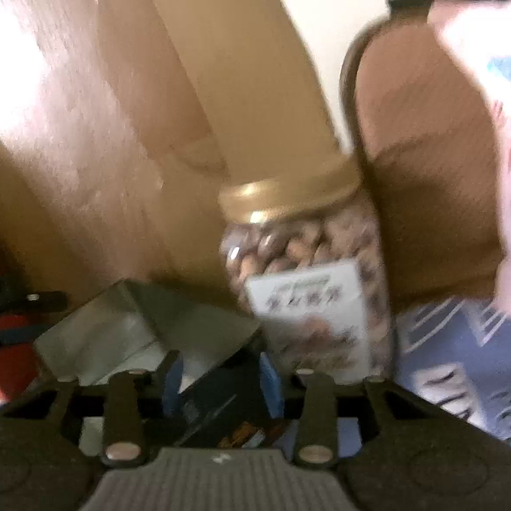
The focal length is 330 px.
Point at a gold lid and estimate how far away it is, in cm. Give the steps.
Pixel: (292, 194)
Edge pixels: (285, 174), (297, 214)
Size in pixels = √((297 − 285)² + (214 − 174)²) = 42 px
Real size ≈ 2.4 cm
Distance = focal length × real size ÷ size in pixels = 330 × 2.4 ÷ 42 = 18.9 cm
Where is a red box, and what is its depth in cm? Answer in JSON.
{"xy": [0, 375], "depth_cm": 34.8}
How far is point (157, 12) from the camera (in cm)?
19.7
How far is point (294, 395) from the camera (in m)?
0.088
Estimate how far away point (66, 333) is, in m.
0.295
